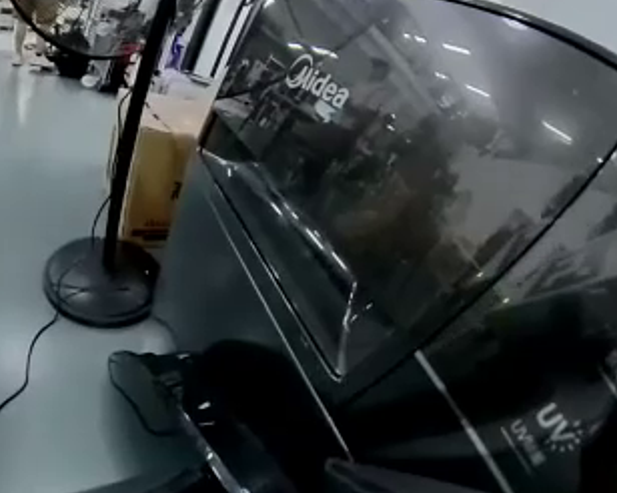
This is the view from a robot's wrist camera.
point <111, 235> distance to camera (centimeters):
80
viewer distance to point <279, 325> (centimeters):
13
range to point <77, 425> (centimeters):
50
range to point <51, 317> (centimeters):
68
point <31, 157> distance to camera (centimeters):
122
